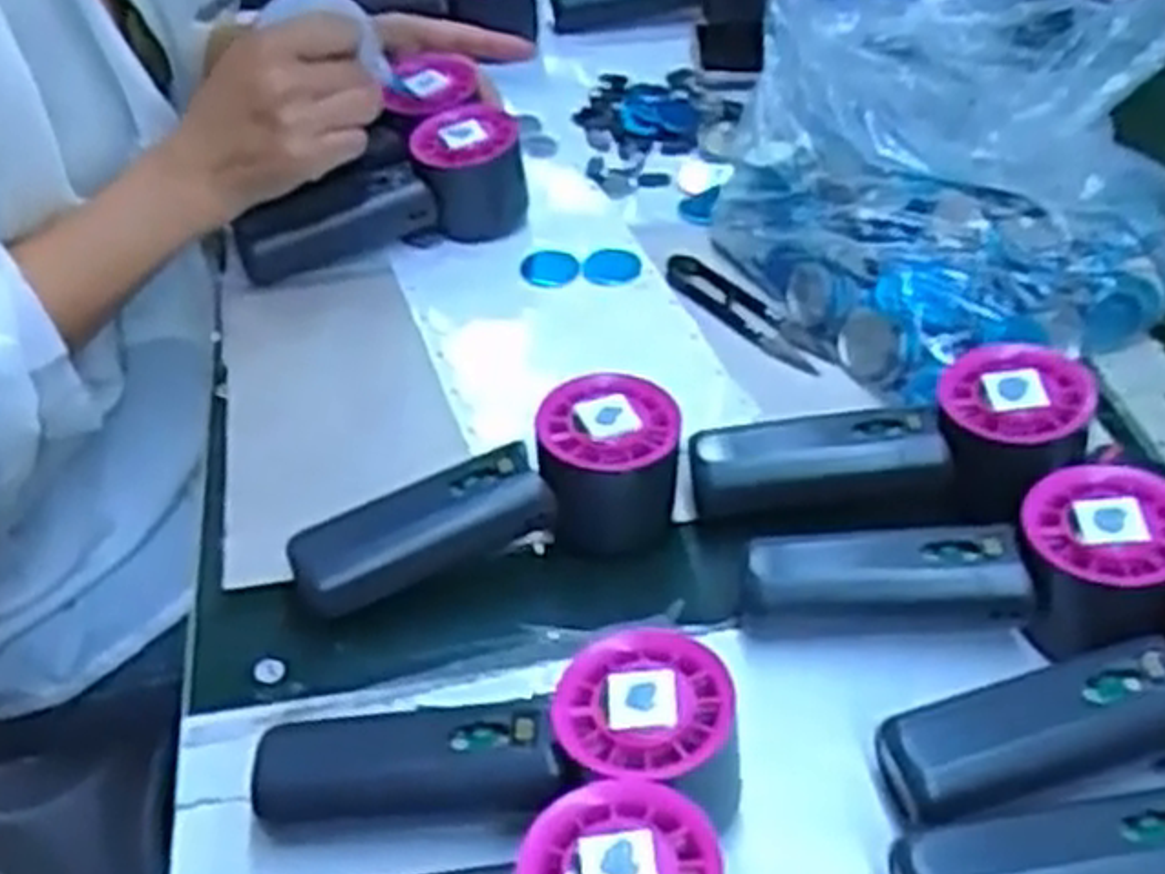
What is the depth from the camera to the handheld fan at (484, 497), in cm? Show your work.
Edges: (288, 542), (678, 457)
Physical size parallel to the image plane ≈ 15.8 cm
Size in the image = √((678 - 288)² + (542 - 457)²) = 399 px
Focal length ≈ 1340 px
Distance from the camera = focal length × physical size / size in the image = 1340 × 15.8 / 399 = 53.1 cm
